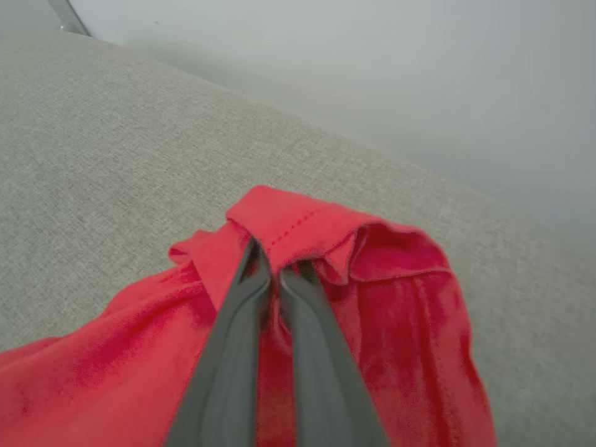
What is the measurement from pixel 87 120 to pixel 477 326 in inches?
11.65

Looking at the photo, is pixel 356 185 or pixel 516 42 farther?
pixel 516 42

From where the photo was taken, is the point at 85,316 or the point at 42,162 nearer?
the point at 85,316

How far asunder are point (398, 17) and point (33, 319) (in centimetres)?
33.8

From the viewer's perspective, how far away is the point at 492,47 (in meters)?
0.241

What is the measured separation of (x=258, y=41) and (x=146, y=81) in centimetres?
16.4

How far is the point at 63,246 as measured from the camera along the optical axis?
0.165 meters

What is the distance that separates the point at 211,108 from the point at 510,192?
309 mm

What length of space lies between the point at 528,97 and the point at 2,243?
15.48 inches

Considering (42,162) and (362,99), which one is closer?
(42,162)

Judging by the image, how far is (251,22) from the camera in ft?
1.135

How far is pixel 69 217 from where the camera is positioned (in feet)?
0.576

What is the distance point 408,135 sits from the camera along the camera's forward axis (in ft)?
1.142

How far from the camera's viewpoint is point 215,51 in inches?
16.46

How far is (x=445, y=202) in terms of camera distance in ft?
0.628

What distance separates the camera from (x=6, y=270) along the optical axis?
0.157 metres

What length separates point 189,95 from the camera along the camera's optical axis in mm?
250

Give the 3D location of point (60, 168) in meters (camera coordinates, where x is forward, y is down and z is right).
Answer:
(0.197, -0.039, -0.167)

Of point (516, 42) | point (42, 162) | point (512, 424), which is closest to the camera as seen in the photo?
point (512, 424)

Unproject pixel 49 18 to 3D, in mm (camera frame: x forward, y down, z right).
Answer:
(543, -413, -496)

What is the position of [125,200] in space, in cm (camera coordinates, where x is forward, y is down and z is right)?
(18.3, -1.4, -10.9)

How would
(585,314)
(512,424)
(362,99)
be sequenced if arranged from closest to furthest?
(512,424) < (585,314) < (362,99)

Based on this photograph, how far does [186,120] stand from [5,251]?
0.147m
